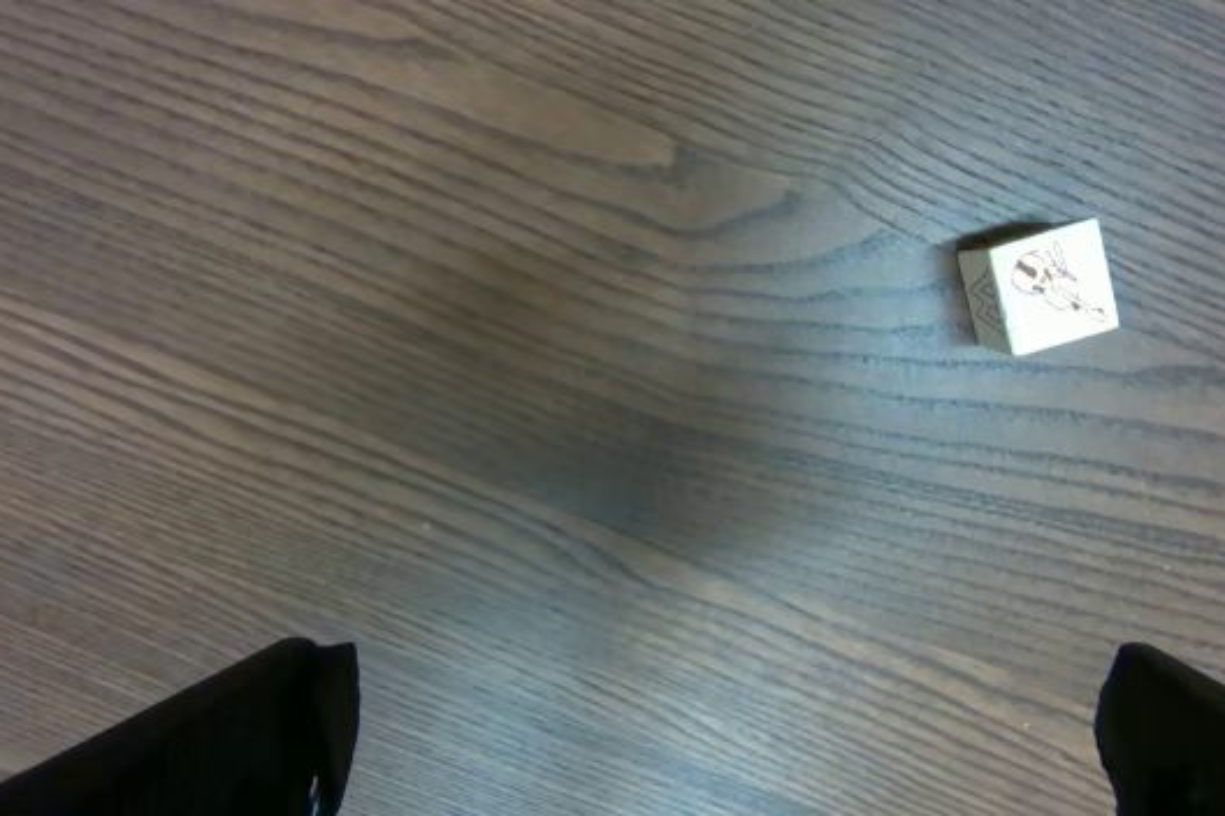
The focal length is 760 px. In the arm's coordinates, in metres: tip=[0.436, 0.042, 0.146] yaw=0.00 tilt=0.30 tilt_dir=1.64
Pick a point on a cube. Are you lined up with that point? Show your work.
Cube: at (1038, 286)
Spot straight below the gripper: (704, 448)
Gap right in the picture ≈ 0.090 m
Gap up in the picture ≈ 0.053 m
Picture right, in the arm's axes = (cos(yaw), sin(yaw)) = (cos(0.00), sin(0.00)) = (1.000, 0.000)
Picture up, in the arm's axes = (-sin(yaw), cos(yaw)) = (0.000, 1.000)
Move = gap right * picture right + gap up * picture up = 0.090 * (1.000, 0.000) + 0.053 * (0.000, 1.000) = (0.090, 0.053) m
Target = tip + move = (0.436, 0.042) + (0.090, 0.053) = (0.526, 0.095) m
Distance to move = sqrt(0.090^2 + 0.053^2) = 0.104 m
Lined up (within 0.02 m)? 0.104 >= 0.02, so no
